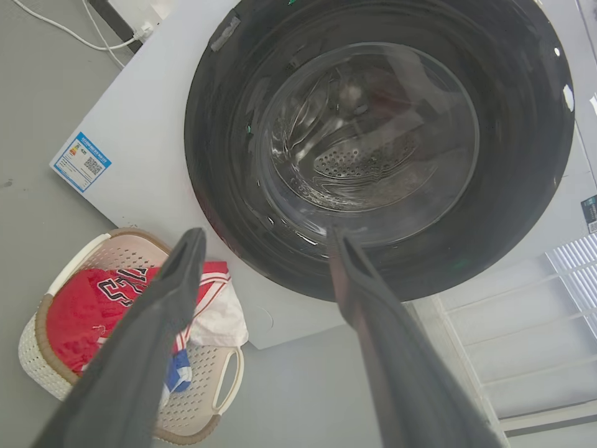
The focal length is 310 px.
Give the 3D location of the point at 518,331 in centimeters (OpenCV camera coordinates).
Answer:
(113.4, 55.6, 163.0)

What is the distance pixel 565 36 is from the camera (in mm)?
341

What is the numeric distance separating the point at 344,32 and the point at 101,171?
0.453 meters

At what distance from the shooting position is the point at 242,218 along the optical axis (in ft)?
1.602

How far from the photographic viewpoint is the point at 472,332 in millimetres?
1763

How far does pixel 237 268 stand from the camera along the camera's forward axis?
0.600m

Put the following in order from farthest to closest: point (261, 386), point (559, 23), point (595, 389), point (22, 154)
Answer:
1. point (595, 389)
2. point (261, 386)
3. point (22, 154)
4. point (559, 23)

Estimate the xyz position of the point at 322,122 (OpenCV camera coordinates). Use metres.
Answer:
(0.035, -0.154, 0.462)

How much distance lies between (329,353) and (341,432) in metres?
0.231

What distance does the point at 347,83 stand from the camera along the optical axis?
420 millimetres

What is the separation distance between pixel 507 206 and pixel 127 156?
1.895ft

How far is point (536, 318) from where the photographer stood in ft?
5.221

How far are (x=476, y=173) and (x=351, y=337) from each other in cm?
96.5

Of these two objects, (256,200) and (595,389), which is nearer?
(256,200)

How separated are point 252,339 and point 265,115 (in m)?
0.543

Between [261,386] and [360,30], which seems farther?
[261,386]

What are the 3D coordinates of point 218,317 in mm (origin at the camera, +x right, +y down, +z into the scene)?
(-150, 173, 563)

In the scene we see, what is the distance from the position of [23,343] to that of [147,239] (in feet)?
0.678

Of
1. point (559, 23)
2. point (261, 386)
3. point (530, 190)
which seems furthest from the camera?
point (261, 386)

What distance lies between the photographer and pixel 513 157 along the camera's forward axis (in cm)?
38.9

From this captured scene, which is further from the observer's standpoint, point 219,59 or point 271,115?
point 271,115

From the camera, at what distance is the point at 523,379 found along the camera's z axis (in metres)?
1.582

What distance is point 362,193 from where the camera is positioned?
1.718ft
